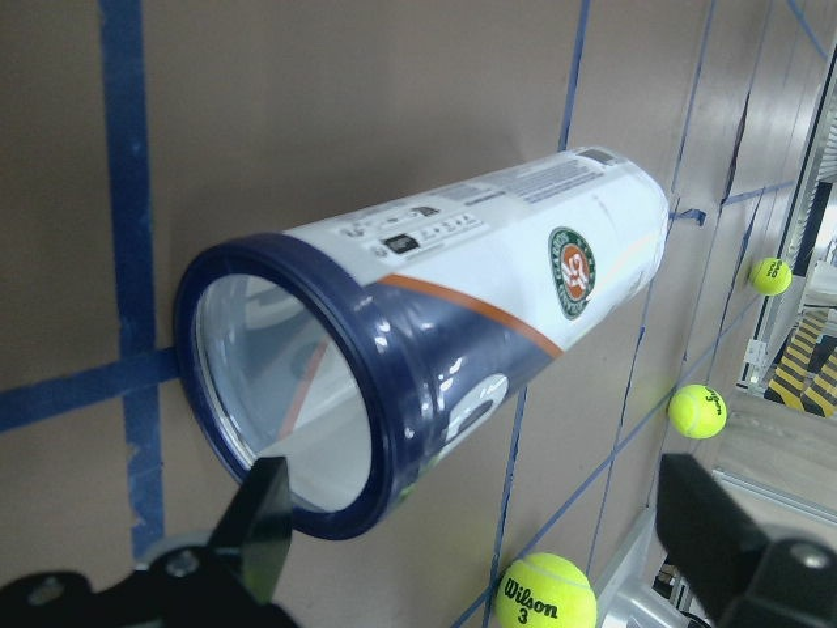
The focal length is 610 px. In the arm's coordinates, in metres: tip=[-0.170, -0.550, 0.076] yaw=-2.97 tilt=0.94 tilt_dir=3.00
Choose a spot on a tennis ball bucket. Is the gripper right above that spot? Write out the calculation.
Tennis ball bucket: pixel (349, 343)
Where the gripper would land: (322, 387)
Gap right in the image: about -0.029 m, after correcting for the viewing angle (in raw pixels, the point is right of the landing spot)
Gap up in the image: about 0.045 m
Image right, in the arm's axes = (cos(yaw), sin(yaw)) = (cos(-2.97), sin(-2.97)) = (-0.985, -0.171)
Image up, in the arm's axes = (-sin(yaw), cos(yaw)) = (0.171, -0.985)
Move = gap right * image right + gap up * image up = -0.029 * (-0.985, -0.171) + 0.045 * (0.171, -0.985) = (0.036, -0.039) m
Target = tip + move = (-0.170, -0.550) + (0.036, -0.039) = (-0.134, -0.589) m
Distance to move = sqrt(0.036^2 + (-0.039)^2) = 0.053 m
Lined up (within 0.02 m)? 0.053 >= 0.02, so no
